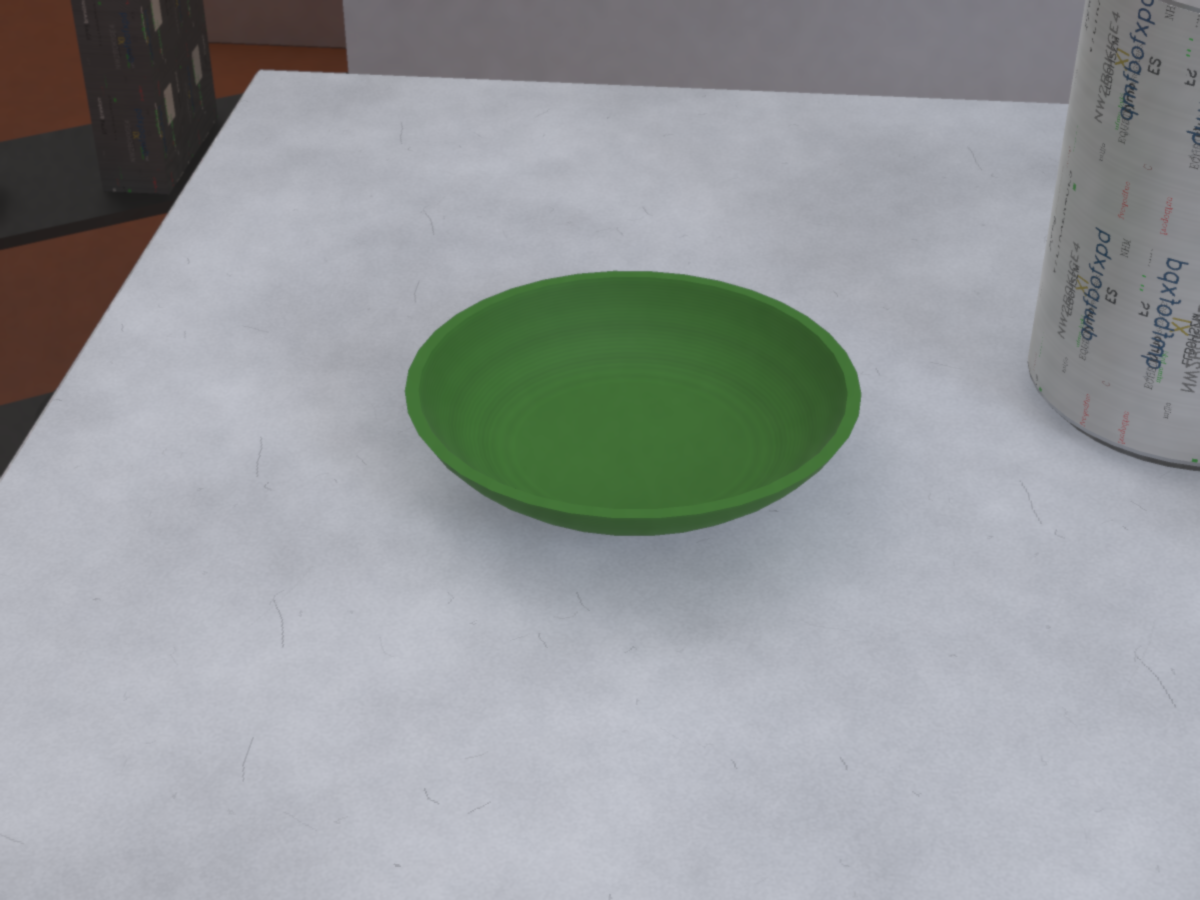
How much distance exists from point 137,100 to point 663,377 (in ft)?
4.256

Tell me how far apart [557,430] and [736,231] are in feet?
0.373

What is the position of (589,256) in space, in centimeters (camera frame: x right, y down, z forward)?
(-0.3, -5.2, 48.6)

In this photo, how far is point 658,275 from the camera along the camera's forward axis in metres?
0.436

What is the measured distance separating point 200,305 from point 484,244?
0.078 meters

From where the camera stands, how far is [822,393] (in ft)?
1.327

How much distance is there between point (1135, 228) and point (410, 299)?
18.3cm

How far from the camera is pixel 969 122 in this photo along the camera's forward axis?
557 millimetres

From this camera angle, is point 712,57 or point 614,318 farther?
point 712,57

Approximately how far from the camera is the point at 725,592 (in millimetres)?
370

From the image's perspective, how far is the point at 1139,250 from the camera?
1.249 feet

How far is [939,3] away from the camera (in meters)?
0.724

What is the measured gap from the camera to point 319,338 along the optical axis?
0.451 m

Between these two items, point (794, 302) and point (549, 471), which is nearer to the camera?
point (549, 471)

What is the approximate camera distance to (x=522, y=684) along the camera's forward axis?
13.67 inches

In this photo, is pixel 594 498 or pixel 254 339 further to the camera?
pixel 254 339

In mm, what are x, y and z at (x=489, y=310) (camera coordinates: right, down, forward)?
(-26, -33, 424)
